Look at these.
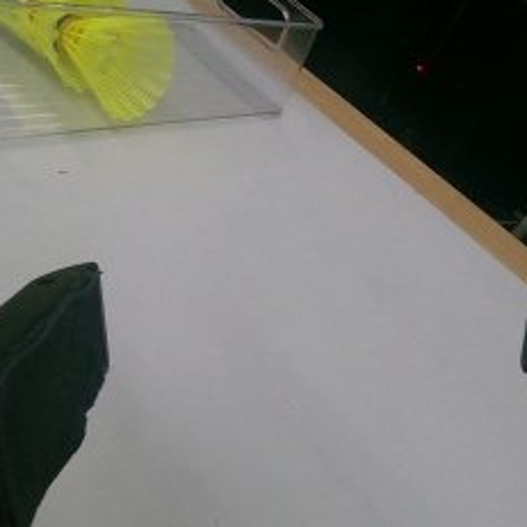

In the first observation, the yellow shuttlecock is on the left.
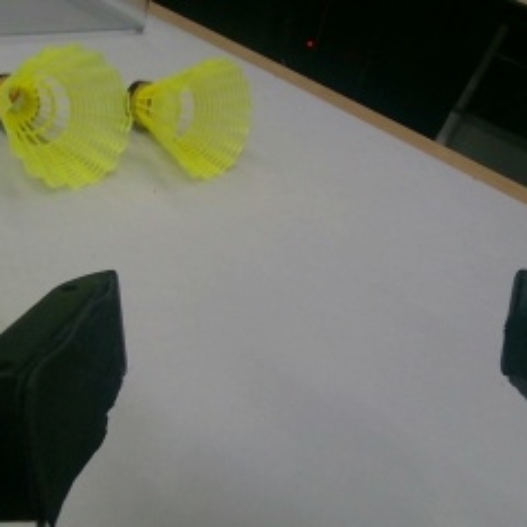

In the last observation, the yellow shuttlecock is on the left.
